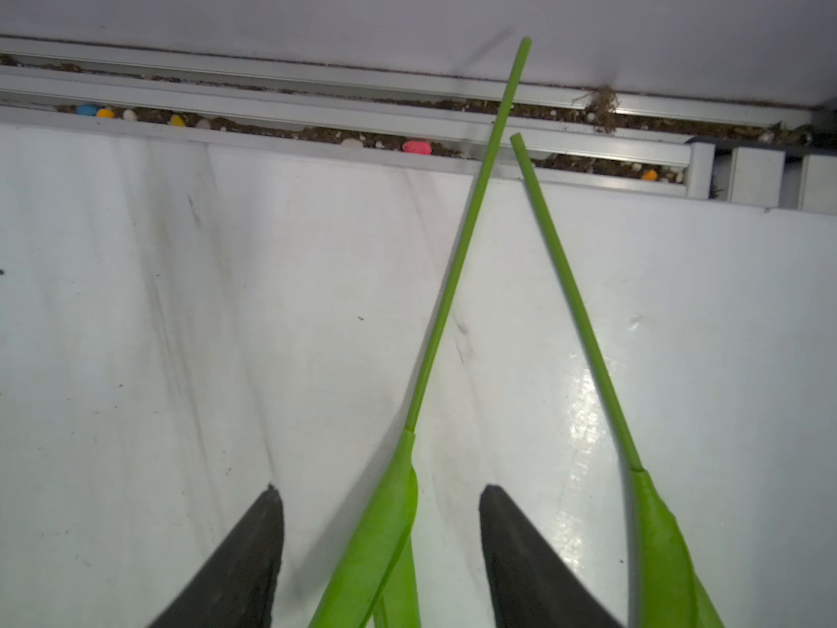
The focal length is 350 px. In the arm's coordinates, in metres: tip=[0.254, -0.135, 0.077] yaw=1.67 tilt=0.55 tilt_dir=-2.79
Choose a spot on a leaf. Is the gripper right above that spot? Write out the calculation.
Leaf: pixel (371, 544)
Spot straight below the gripper: (401, 438)
Offset right in the picture: about -0.011 m
Offset up in the picture: about -0.039 m
Picture right, in the arm's axes = (cos(yaw), sin(yaw)) = (cos(1.67), sin(1.67)) = (-0.099, 0.995)
Picture up, in the arm's axes = (-sin(yaw), cos(yaw)) = (-0.995, -0.099)
Move = offset right * picture right + offset up * picture up = -0.011 * (-0.099, 0.995) + (-0.039) * (-0.995, -0.099) = (0.040, -0.007) m
New position = tip + move = (0.254, -0.135) + (0.040, -0.007) = (0.294, -0.142) m
Length of the move = sqrt(0.040^2 + (-0.007)^2) = 0.041 m
Lined up (within 0.02 m)? 0.041 >= 0.02, so no
